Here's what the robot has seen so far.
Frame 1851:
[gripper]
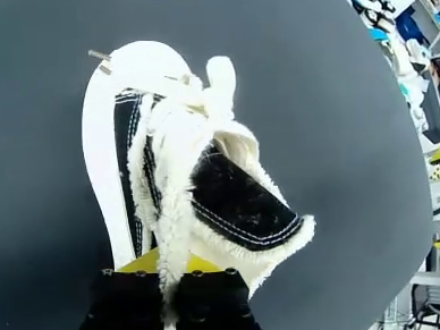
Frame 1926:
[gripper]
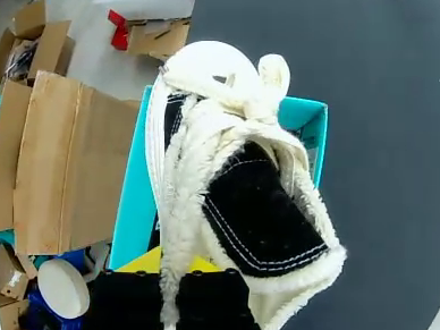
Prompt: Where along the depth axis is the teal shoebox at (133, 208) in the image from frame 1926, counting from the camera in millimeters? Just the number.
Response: 294

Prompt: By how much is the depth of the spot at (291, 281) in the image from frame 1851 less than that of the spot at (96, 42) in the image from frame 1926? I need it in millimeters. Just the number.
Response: 1155

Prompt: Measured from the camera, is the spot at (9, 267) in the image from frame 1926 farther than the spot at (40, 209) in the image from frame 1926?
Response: Yes.

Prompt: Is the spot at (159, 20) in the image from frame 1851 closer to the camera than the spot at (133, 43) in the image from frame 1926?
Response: Yes.

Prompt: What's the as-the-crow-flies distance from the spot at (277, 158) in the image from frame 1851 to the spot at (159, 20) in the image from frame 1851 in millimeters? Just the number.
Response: 219

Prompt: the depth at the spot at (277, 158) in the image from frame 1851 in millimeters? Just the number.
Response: 256

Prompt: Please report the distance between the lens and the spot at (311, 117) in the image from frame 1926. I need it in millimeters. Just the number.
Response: 275

